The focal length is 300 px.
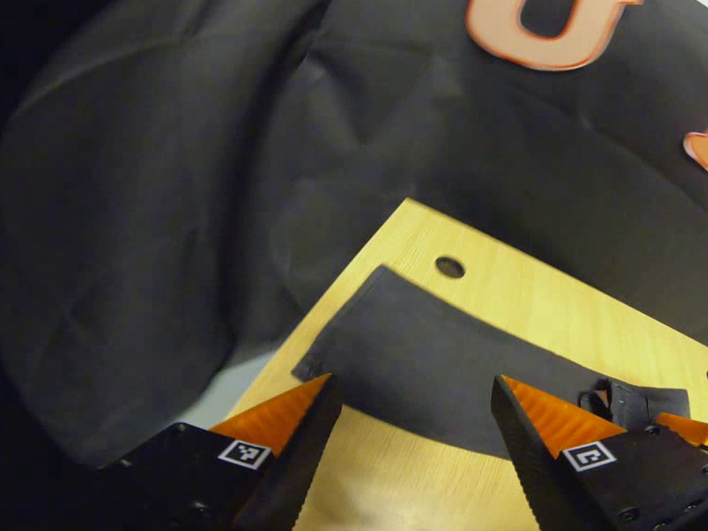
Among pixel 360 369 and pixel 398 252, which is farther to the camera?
pixel 398 252

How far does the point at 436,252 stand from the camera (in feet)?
1.575

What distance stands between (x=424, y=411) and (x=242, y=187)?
1.805ft

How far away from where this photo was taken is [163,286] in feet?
1.678

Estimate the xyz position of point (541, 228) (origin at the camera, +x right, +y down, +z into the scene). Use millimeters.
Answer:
(368, -83, 498)

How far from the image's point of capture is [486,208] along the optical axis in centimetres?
54.2

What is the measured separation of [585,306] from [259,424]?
0.575 meters

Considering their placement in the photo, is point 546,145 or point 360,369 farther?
point 546,145

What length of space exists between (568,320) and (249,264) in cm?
70.0

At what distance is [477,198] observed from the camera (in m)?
0.539

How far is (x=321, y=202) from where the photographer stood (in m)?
0.688

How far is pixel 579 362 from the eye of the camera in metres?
0.327

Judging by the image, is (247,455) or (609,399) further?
(609,399)

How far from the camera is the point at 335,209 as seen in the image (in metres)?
0.702

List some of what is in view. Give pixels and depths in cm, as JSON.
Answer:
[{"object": "table", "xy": [449, 267], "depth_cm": 45.7}, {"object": "jeans", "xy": [427, 360], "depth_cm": 31.7}]

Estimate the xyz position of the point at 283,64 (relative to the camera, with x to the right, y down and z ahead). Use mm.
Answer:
(-160, -416, 424)

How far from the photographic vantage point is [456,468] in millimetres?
219

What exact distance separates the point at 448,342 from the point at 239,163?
0.507 meters
